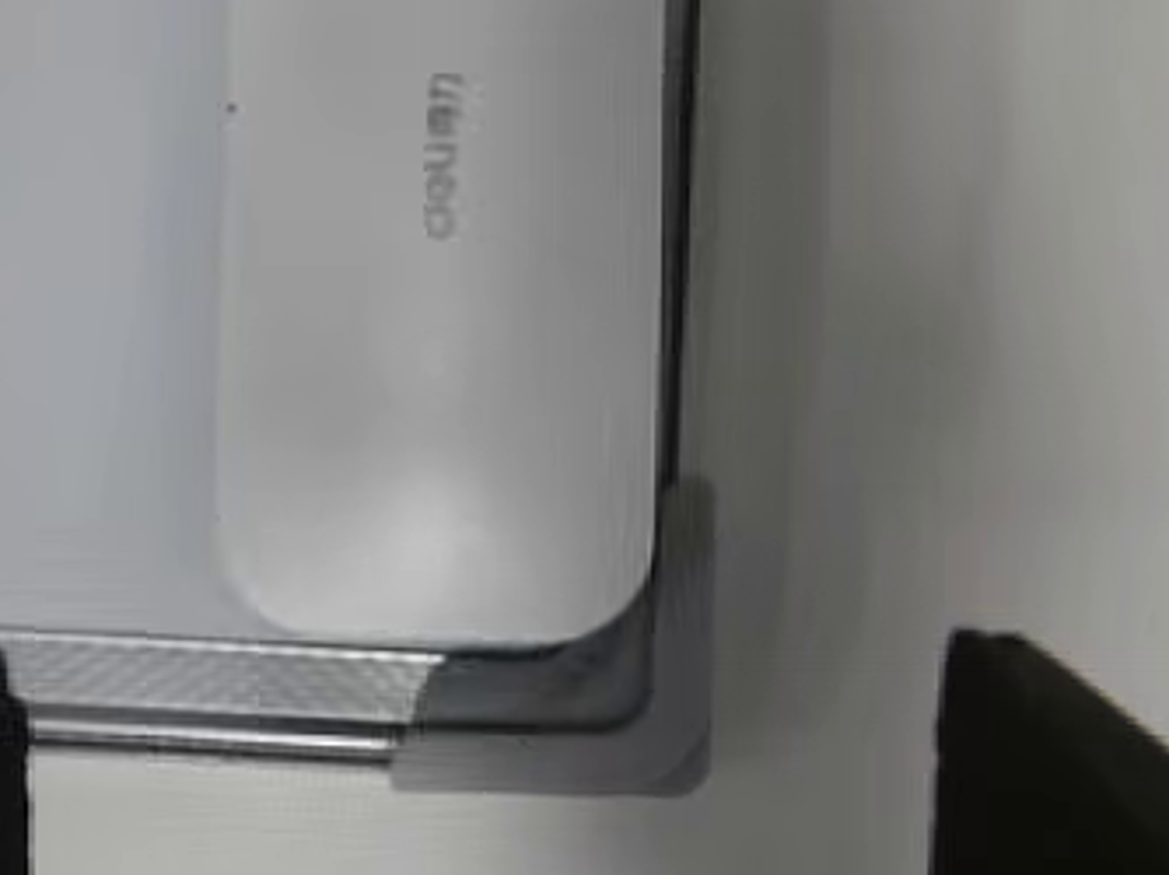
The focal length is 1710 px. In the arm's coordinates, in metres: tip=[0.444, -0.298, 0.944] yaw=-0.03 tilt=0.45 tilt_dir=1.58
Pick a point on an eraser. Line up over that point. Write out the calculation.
Eraser: at (442, 166)
Spot straight below the gripper: (474, 606)
Error right in the image ≈ -0.005 m
Error up in the image ≈ 0.061 m
Image right, in the arm's axes = (cos(yaw), sin(yaw)) = (cos(-0.03), sin(-0.03)) = (1.000, -0.030)
Image up, in the arm's axes = (-sin(yaw), cos(yaw)) = (0.030, 1.000)
Move = error right × image right + error up × image up = -0.005 × (1.000, -0.030) + 0.061 × (0.030, 1.000) = (-0.003, 0.061) m
Target = tip + move = (0.444, -0.298) + (-0.003, 0.061) = (0.441, -0.237) m
Distance to move = √((-0.003)² + 0.061²) = 0.061 m
Lined up before the move (within 0.02 m)? 0.061 ≥ 0.02, so no
